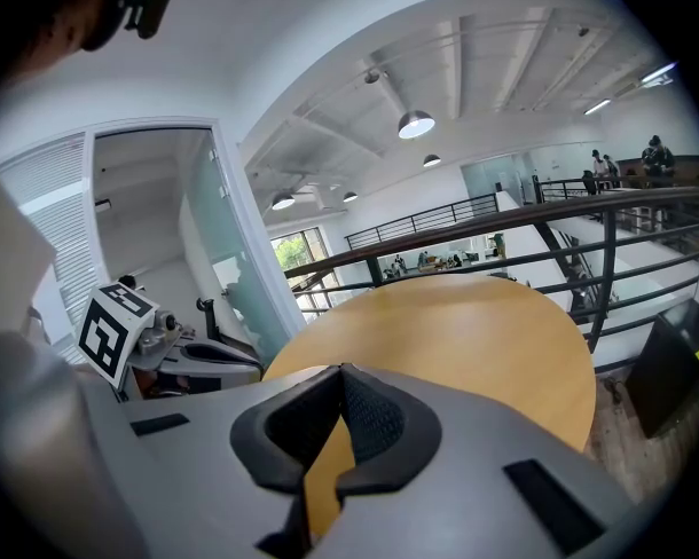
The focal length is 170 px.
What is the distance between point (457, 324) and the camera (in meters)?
0.475

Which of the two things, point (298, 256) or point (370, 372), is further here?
point (298, 256)

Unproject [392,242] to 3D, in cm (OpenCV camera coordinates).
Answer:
(24.4, -21.1, 95.2)

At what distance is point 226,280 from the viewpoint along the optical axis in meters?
1.600

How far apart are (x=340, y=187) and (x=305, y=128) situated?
11.186ft

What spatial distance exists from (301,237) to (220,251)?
510.0 centimetres

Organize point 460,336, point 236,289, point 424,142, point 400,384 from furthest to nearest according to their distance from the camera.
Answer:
point 424,142
point 236,289
point 460,336
point 400,384

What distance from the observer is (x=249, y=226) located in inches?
46.42

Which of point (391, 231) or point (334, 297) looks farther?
point (391, 231)

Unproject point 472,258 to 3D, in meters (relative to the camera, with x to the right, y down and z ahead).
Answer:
(4.440, -0.747, 5.468)

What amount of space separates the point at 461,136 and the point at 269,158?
634.4 centimetres

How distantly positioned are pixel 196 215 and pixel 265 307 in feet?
4.469

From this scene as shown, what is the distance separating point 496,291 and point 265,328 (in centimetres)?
175.7

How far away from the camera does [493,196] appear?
4.887 metres

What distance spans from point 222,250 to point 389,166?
21.878ft

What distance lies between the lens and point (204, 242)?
1.572 m

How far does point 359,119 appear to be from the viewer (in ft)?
11.051

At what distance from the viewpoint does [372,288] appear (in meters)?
1.127

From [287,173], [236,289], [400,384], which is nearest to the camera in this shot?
[400,384]

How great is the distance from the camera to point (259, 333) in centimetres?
168.2

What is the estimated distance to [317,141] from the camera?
12.196 ft

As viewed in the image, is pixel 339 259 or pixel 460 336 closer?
pixel 460 336

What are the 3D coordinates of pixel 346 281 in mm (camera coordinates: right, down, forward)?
(-108, 64, 6544)
